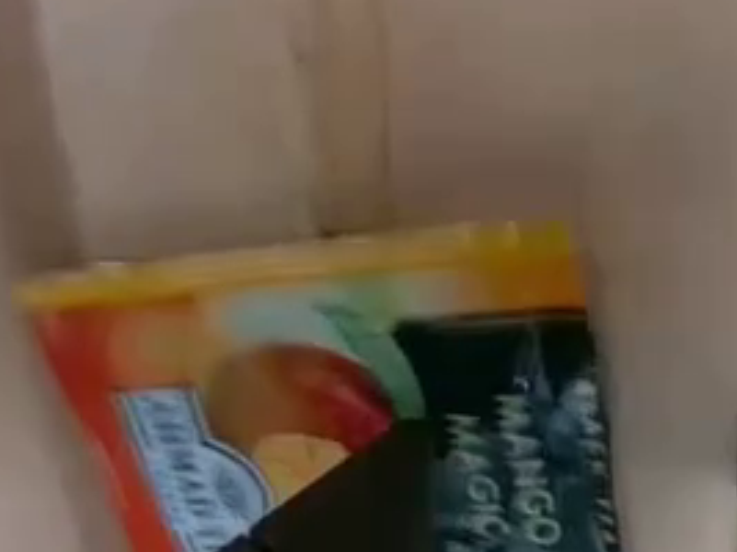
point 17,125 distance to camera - 5.1 inches
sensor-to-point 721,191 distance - 3.9 inches
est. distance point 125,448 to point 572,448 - 2.5 inches
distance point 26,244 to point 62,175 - 0.5 inches
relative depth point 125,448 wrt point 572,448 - 0.9 inches
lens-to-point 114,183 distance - 5.0 inches
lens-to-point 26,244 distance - 5.4 inches
